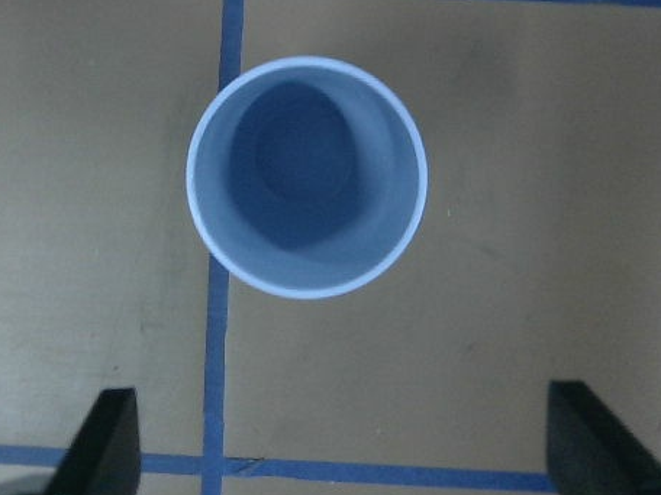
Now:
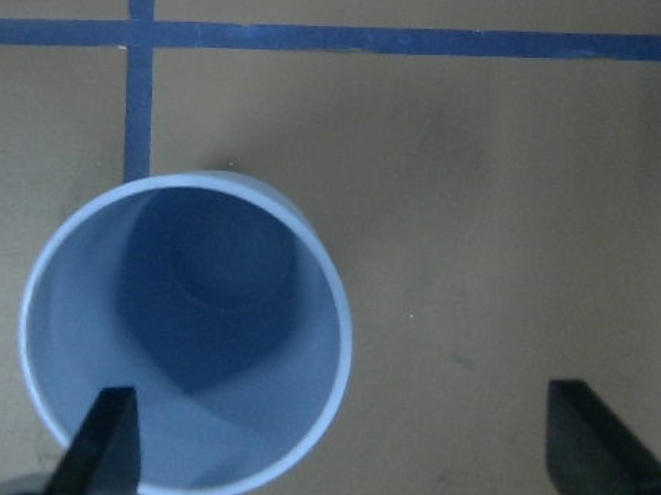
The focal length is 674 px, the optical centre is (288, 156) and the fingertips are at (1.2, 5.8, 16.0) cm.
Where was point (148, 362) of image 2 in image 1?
[253, 229]
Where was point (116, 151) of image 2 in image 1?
[212, 72]
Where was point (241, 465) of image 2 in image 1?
[321, 281]
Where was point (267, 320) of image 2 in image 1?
[333, 209]
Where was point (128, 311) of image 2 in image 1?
[233, 192]
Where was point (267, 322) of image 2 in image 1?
[334, 210]
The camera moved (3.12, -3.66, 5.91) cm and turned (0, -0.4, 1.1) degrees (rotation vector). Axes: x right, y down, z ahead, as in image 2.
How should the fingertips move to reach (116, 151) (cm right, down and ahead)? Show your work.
Match in image 1: (212, 72)
Lens distortion: small
Corrected for the turn = (212, 72) rotated by (0, 0.4, -1.1) degrees = (215, 73)
Shift in x = 215 − 116 = 99 px
Pixels from centre = 215 − 288 = -73 px
Depth = (focal length × move right − pixels from centre × move ahead) ÷ shift = (674 × 3.12 − (-73) × 5.91) ÷ 99 = (2102.88 − (-431.43)) ÷ 99 = 2534.31 ÷ 99 = 25.6 cm
Right of the camera = (x − centre x) × depth ÷ focal length = (116 − 288) × 25.6 ÷ 674 = -6.5 cm
Down from the camera = (y − centre y) × depth ÷ focal length = (151 − 156) × 25.6 ÷ 674 = -0.2 cm
From the fingertips = (right, down, depth) − fingertips = (-6.5, -0.2, 25.6) − (1.2, 5.8, 16.0) = (-7.7, -6.0, 9.6) cm
Is that point where the fingertips would close? no
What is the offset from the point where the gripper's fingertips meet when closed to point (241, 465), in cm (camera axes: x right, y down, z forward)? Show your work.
Match in image 1: (321, 281)
Lens distortion: small
Corrected for the turn = (321, 281) rotated by (0, 0.4, -1.1) degrees = (328, 280)
Shift in y = 280 − 465 = -185 px
Pixels from centre = 280 − 156 = 124 px
Depth = (focal length × move down − pixels from centre × move ahead) ÷ shift = (674 × (-3.66) − 124 × 5.91) ÷ (-185) = (-2466.84 − 732.84) ÷ (-185) = -3199.68 ÷ (-185) = 17.3 cm
Right of the camera = (x − centre x) × depth ÷ focal length = (241 − 288) × 17.3 ÷ 674 = -1.2 cm
Down from the camera = (y − centre y) × depth ÷ focal length = (465 − 156) × 17.3 ÷ 674 = 7.9 cm
From the fingertips = (right, down, depth) − fingertips = (-1.2, 7.9, 17.3) − (1.2, 5.8, 16.0) = (-2.4, 2.1, 1.3) cm
Is that point where the fingertips would close? no
